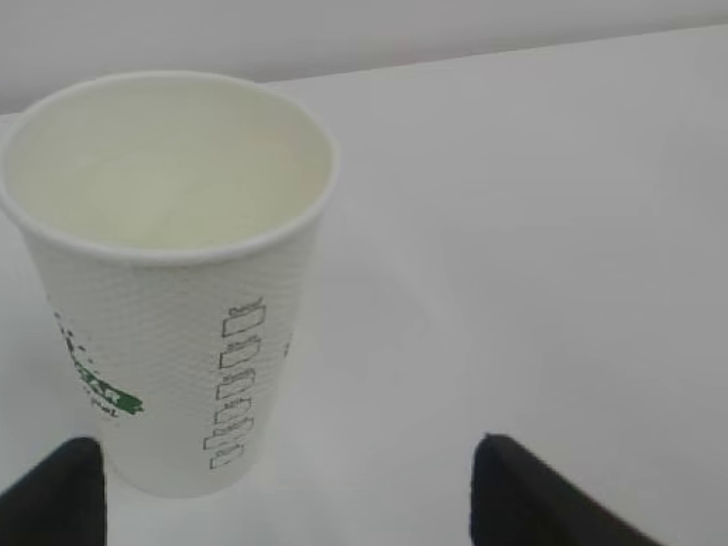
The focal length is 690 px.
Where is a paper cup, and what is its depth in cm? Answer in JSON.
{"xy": [170, 273], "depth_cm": 14.7}
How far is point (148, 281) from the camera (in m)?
0.15
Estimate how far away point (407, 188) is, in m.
0.38
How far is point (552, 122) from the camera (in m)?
0.45
